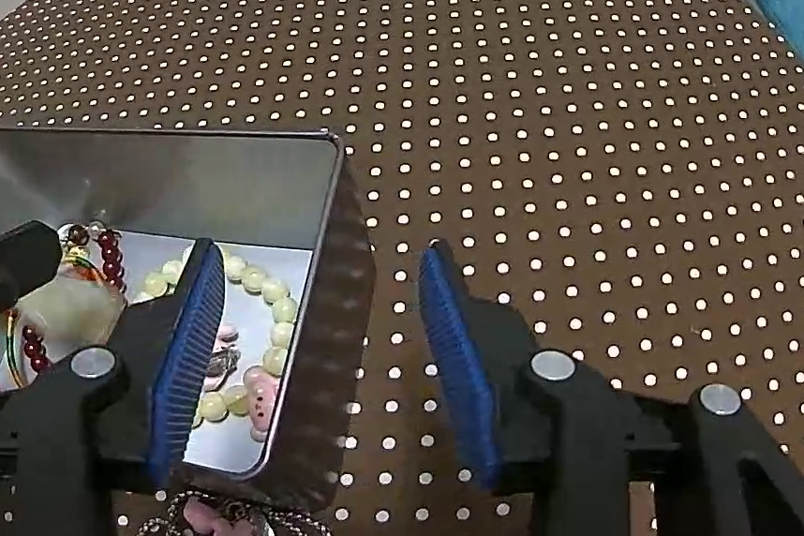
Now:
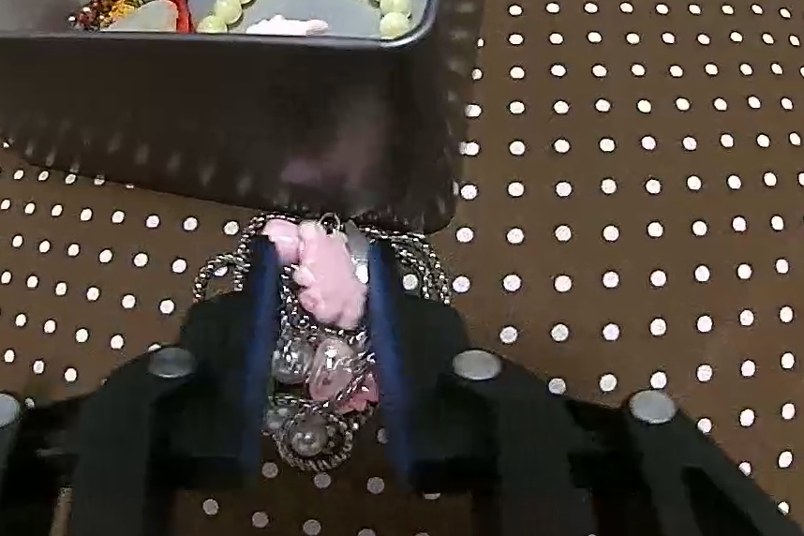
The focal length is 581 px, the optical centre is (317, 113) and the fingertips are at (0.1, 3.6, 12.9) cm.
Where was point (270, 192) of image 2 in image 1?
[187, 481]
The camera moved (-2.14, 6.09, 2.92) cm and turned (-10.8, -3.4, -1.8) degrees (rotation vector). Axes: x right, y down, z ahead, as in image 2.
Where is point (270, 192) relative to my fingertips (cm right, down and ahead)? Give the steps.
In image 1: (187, 481)
Lens distortion: too large to triangulate
Depth by eye ≈ 13.5 cm
Right of the camera = (x - centre x) × depth / focal length = (270 - 317) × 13.5 / 581 = -1.1 cm
Down from the camera = (y - centre y) × depth / focal length = (192 - 113) × 13.5 / 581 = 1.8 cm
Offset = (right, down, depth) - fingertips = (-1.1, 1.8, 13.5) - (0.1, 3.6, 12.9) = (-1.2, -1.8, 0.6) cm
Would closing now pinch that exact spot? maybe
